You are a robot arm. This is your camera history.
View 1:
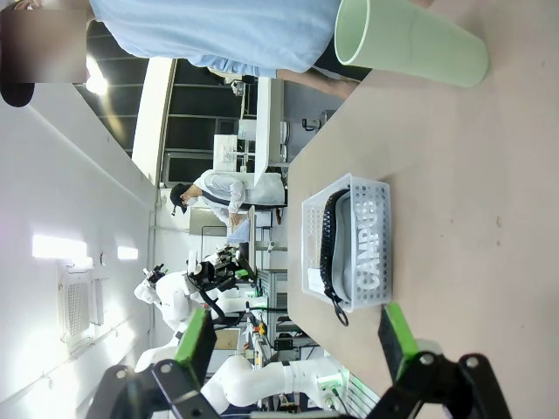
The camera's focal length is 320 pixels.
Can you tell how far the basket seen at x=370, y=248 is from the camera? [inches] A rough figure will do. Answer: about 19 inches
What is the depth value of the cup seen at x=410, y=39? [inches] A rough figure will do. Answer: about 9 inches
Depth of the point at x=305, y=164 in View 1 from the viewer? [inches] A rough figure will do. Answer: about 40 inches
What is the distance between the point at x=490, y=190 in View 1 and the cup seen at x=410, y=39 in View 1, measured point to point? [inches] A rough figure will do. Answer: about 7 inches
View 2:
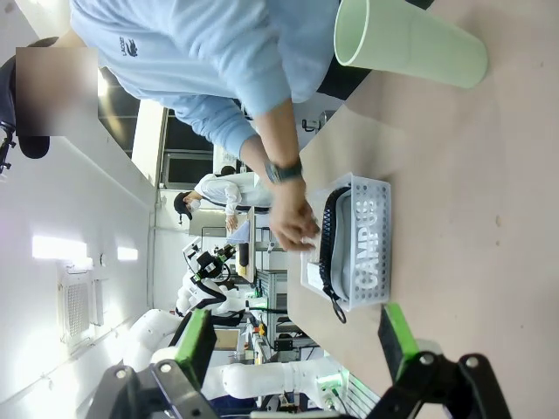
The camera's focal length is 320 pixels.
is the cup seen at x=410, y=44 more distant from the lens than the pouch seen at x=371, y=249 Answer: nope
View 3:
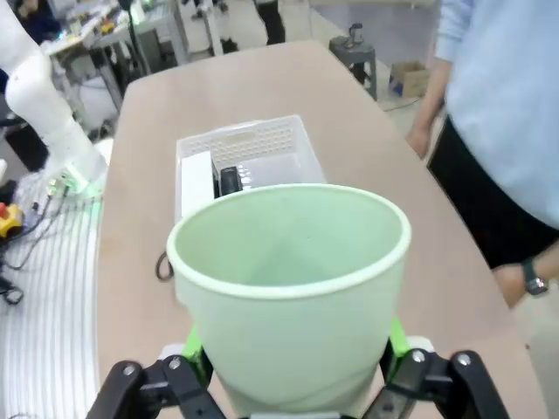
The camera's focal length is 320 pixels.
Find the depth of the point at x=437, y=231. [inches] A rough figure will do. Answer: about 17 inches
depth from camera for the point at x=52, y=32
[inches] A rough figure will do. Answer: about 72 inches
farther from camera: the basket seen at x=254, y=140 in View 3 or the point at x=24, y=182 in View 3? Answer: the point at x=24, y=182 in View 3
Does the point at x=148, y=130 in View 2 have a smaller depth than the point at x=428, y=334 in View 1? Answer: nope
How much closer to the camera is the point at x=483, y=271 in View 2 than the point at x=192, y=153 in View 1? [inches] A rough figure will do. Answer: 218 inches
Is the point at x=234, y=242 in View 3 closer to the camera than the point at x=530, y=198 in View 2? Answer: yep
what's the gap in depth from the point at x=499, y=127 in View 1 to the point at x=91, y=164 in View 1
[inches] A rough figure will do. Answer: about 110 inches
